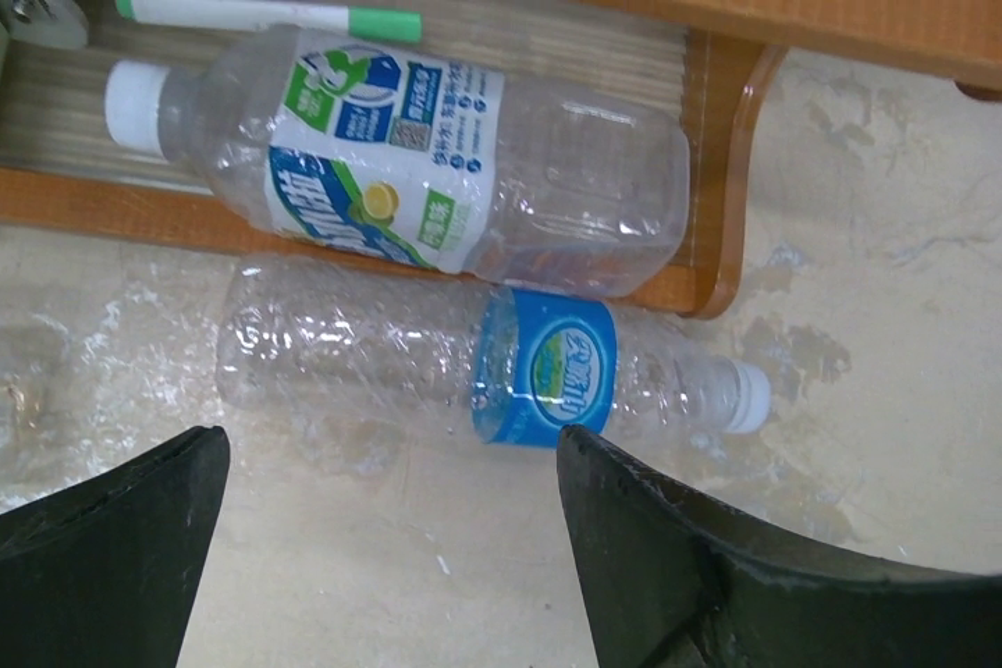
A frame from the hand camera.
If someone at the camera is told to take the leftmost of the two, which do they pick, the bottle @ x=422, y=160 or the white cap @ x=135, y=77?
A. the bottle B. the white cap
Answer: B.
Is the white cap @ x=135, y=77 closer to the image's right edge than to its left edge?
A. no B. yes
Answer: A.
